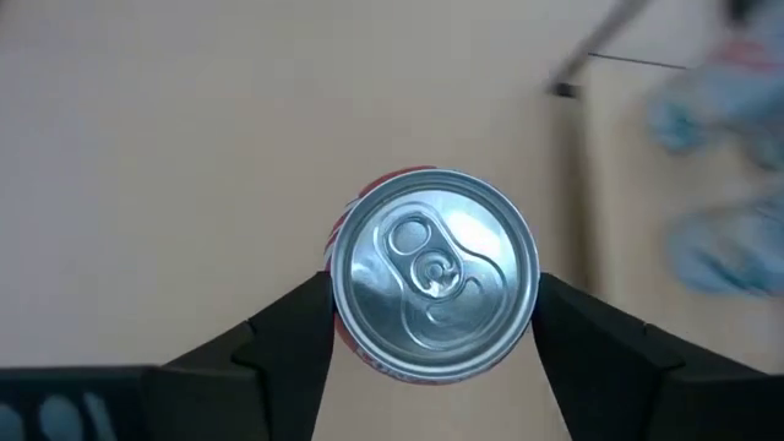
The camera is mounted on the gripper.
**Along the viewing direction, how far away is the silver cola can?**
9.9 cm

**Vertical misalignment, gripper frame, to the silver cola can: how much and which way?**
up 1.2 cm

